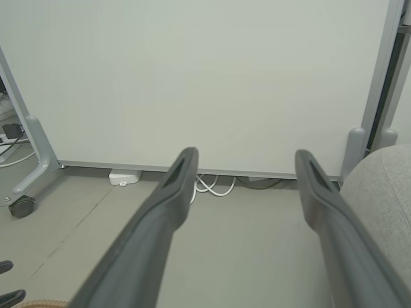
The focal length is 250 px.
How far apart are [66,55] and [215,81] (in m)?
0.394

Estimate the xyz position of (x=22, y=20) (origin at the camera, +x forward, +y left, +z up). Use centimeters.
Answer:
(65.7, 45.8, 33.7)

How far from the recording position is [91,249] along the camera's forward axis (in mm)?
675

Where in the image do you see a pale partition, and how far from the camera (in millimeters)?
(181, 65), 611 millimeters

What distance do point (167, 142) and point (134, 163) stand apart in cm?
15.1

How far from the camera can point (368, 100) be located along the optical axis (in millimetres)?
530

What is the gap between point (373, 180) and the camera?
30.4 centimetres

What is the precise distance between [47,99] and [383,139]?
0.946 meters

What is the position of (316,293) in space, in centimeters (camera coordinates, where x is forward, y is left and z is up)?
(49.5, -23.5, -30.0)

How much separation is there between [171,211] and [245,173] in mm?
675

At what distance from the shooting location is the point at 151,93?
2.214 feet

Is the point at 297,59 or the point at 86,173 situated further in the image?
the point at 86,173

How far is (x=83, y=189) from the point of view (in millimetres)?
890

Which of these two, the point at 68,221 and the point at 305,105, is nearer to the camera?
the point at 305,105

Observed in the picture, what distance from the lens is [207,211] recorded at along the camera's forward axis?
0.734 meters

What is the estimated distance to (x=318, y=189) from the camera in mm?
79

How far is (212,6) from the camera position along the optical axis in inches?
20.34

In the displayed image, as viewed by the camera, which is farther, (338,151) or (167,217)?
(338,151)
